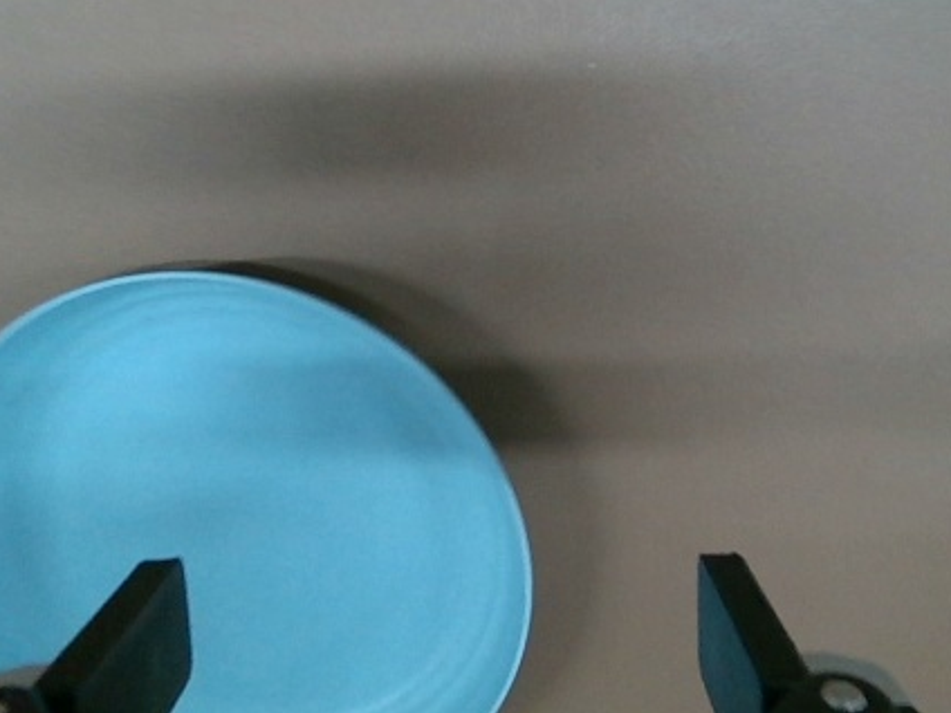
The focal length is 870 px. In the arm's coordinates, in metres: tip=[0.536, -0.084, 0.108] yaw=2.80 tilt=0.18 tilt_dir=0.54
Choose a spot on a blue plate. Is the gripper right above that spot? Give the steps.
Blue plate: at (220, 422)
Spot straight below the gripper: (506, 349)
Offset right in the picture: about -0.096 m
Offset up in the picture: about -0.028 m
Picture right, in the arm's axes = (cos(yaw), sin(yaw)) = (cos(2.80), sin(2.80)) = (-0.942, 0.335)
Picture up, in the arm's axes = (-sin(yaw), cos(yaw)) = (-0.335, -0.942)
Move = offset right * picture right + offset up * picture up = -0.096 * (-0.942, 0.335) + (-0.028) * (-0.335, -0.942) = (0.100, -0.006) m
New position = tip + move = (0.536, -0.084) + (0.100, -0.006) = (0.636, -0.090) m
Length of the move = sqrt(0.100^2 + (-0.006)^2) = 0.100 m
Lined up (within 0.02 m)? 0.100 >= 0.02, so no
